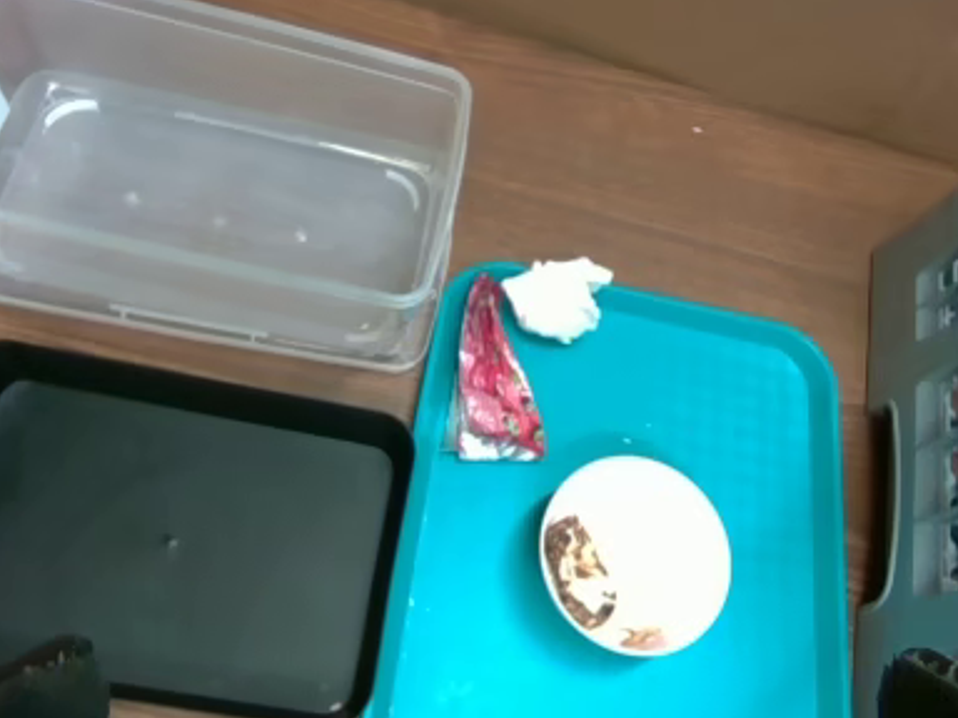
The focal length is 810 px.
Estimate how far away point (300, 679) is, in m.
0.465
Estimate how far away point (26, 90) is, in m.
0.556
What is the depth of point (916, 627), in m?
0.498
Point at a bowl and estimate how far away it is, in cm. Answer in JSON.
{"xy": [634, 554], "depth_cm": 51.7}
